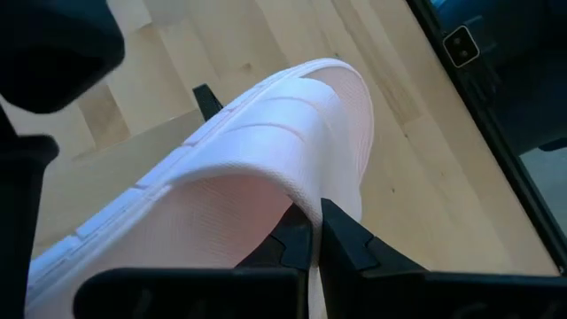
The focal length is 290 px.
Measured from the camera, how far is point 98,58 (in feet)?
0.261

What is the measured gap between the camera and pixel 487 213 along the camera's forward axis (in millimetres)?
377

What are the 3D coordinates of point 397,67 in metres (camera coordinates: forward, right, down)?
(0.396, 0.154, -0.133)

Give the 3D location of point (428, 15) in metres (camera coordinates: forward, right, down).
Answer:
(0.397, 0.198, -0.207)

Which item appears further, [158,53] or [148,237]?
[158,53]

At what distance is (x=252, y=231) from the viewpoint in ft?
0.477

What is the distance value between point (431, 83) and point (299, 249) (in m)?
0.404

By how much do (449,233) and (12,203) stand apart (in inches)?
16.65

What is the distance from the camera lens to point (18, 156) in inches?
2.91

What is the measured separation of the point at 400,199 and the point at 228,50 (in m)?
0.311

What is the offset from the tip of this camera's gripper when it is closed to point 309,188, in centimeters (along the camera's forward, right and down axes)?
(-1.6, -0.2, -1.1)

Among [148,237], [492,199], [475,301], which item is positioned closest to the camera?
[475,301]

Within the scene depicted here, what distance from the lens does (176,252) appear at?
131mm

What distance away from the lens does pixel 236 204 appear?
0.139 meters

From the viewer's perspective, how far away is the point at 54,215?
0.778 feet

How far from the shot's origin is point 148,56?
39.9 cm

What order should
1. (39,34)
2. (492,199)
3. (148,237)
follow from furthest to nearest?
(492,199)
(148,237)
(39,34)

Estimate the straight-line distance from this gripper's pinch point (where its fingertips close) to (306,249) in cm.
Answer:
4.2

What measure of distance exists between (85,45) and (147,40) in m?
0.381

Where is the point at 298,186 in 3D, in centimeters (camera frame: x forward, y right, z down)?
(9.0, 0.4, 0.7)

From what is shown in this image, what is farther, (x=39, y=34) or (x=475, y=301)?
(x=39, y=34)

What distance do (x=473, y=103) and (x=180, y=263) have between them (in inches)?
16.26

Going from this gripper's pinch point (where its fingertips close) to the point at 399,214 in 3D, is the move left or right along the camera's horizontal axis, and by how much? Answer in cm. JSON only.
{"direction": "right", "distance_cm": 13.8}

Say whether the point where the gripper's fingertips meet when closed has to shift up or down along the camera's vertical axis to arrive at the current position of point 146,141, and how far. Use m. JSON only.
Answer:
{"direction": "up", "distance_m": 0.038}

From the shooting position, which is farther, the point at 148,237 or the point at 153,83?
the point at 153,83

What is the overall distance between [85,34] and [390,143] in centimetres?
36.5

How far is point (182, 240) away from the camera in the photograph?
132mm
